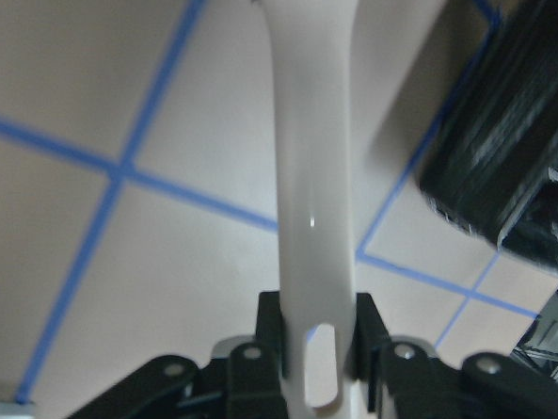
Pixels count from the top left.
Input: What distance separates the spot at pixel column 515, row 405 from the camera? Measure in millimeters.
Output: 91
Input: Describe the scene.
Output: A black gripper holds a smooth, pale handle-like object with a slot near its end. Behind it is a blurry, light tiled surface with blue lines between the tiles. A dark, shiny object sits on the right.
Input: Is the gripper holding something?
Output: Yes, it is holding a long, pale object.
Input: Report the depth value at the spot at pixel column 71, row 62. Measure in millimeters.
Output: 243
